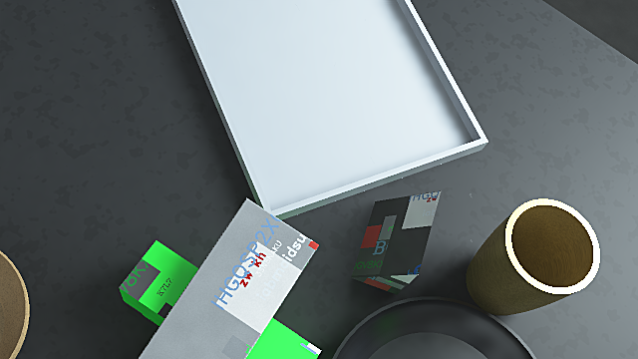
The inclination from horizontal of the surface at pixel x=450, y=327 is 35 deg.
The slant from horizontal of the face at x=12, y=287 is 49 deg.
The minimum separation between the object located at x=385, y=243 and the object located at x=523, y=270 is 0.039 m.
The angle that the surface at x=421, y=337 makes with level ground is 1 deg.
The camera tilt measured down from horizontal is 64 deg.
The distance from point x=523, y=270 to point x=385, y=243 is 0.102 m.
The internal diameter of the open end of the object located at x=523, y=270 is 0.054 m.
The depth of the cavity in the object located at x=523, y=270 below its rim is 0.082 m.
